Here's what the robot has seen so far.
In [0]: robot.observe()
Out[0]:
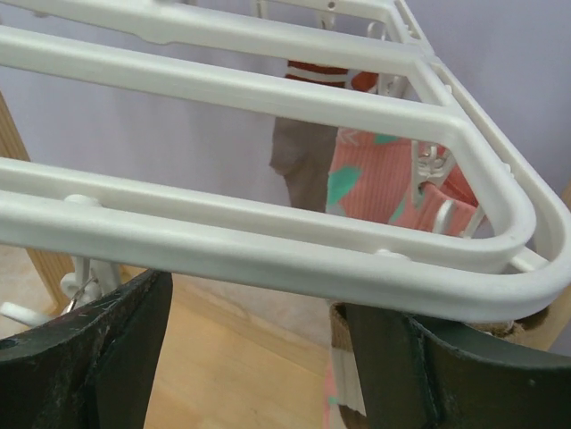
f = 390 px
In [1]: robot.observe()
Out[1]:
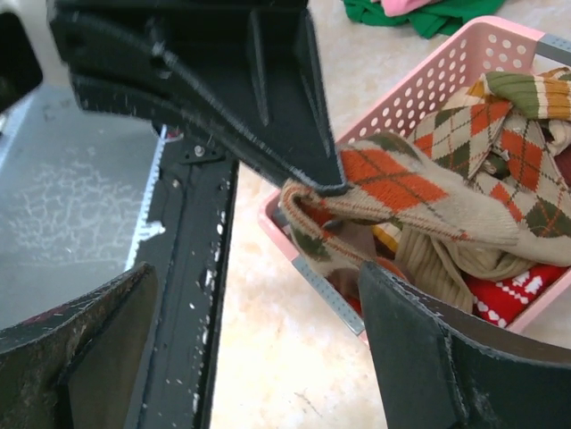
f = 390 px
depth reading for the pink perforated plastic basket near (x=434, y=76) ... 38.5cm
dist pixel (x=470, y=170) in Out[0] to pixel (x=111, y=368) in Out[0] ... 13.7cm
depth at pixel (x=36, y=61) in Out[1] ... 16.8cm
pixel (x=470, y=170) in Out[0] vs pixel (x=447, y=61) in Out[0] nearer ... Pixel (x=470, y=170) in Out[0]
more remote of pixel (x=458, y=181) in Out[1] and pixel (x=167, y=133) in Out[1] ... Pixel (x=167, y=133) in Out[1]
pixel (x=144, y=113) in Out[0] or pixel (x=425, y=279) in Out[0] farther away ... Pixel (x=144, y=113) in Out[0]
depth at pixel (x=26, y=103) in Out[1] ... 73.2cm
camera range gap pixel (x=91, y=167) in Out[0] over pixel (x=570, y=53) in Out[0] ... 31.6cm
